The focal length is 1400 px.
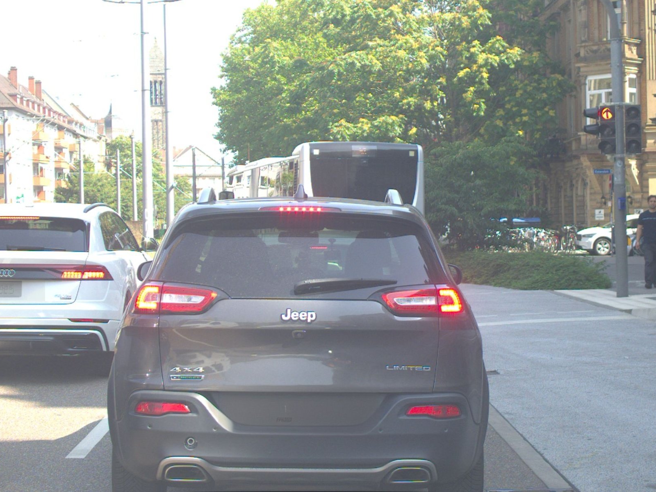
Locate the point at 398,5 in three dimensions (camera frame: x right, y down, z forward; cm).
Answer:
(352, -1193, 7029)

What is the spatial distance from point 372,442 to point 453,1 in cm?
7139

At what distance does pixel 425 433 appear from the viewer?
6.24 meters

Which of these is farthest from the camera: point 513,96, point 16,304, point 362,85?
point 362,85

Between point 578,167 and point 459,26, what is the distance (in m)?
11.0

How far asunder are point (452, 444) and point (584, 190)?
209 feet

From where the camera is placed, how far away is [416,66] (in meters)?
61.5

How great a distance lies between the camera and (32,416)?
1080 centimetres

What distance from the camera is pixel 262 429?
6224mm

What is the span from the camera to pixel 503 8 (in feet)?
220

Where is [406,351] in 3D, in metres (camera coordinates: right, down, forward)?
(0.35, 0.47, 6.28)

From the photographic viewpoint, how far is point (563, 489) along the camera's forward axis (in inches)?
320

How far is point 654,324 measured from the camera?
18.0 meters

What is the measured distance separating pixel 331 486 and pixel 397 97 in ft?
194

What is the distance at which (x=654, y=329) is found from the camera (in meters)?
17.5

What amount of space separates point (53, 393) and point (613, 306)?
11830mm

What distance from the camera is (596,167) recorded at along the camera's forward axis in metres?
63.3

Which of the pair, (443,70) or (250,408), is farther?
(443,70)

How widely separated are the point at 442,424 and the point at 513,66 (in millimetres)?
65413

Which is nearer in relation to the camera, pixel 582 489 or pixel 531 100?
pixel 582 489

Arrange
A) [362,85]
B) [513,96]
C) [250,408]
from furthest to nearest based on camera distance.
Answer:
[362,85]
[513,96]
[250,408]

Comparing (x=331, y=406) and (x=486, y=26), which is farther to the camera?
(x=486, y=26)

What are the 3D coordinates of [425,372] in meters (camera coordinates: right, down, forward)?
(0.43, 0.56, 6.24)
